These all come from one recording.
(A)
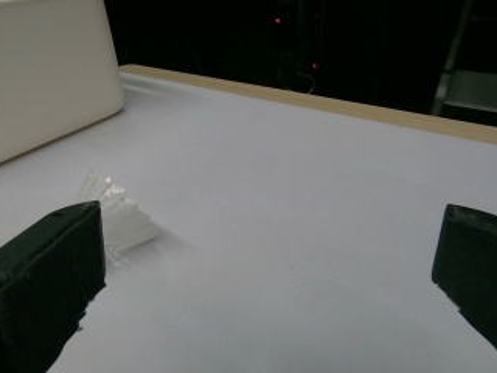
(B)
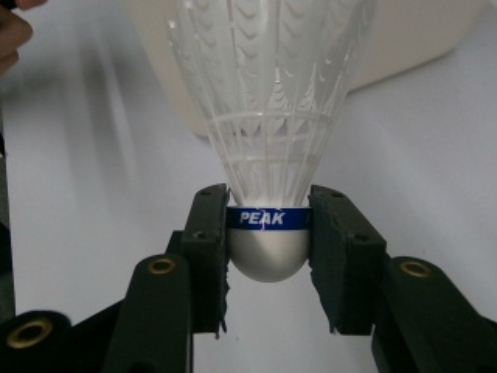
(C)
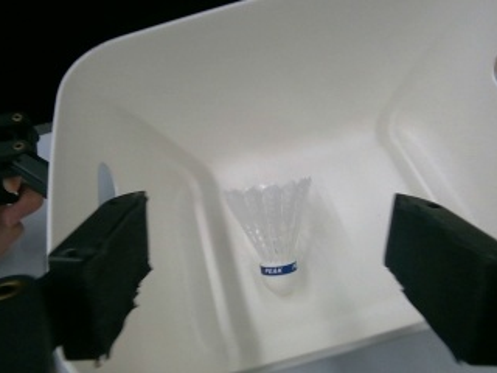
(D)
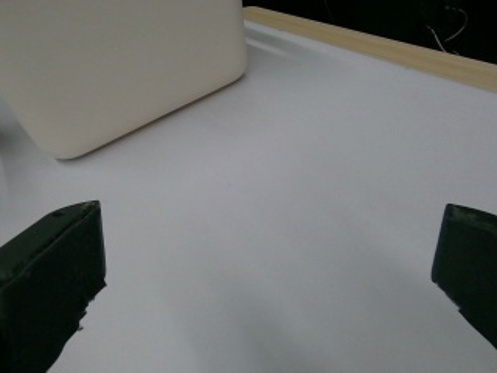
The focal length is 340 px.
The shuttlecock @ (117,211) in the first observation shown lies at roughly 21.3cm from the camera.
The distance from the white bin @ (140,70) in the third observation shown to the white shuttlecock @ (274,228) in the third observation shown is 15.4cm.
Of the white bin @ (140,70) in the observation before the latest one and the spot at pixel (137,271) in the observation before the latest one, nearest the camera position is the spot at pixel (137,271) in the observation before the latest one.
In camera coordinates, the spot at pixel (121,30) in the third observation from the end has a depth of 33.1cm.
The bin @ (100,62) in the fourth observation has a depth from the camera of 27.6cm.
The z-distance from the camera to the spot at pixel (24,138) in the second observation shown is 28.1cm.
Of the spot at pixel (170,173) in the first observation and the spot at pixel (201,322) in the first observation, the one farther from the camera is the spot at pixel (170,173) in the first observation.
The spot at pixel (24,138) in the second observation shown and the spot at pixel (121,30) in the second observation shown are 14.3cm apart.
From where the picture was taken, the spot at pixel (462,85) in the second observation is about 26.2cm away.
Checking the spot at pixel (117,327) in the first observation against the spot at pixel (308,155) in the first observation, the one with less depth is the spot at pixel (117,327) in the first observation.
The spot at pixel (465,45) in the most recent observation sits 124.2cm from the camera.
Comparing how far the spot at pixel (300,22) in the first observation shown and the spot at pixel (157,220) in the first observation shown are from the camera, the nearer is the spot at pixel (157,220) in the first observation shown.
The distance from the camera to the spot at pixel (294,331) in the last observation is 18.1cm.
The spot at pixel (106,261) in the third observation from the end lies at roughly 22.6cm from the camera.
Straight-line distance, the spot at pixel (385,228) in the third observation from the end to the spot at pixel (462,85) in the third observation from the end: 13.5cm.
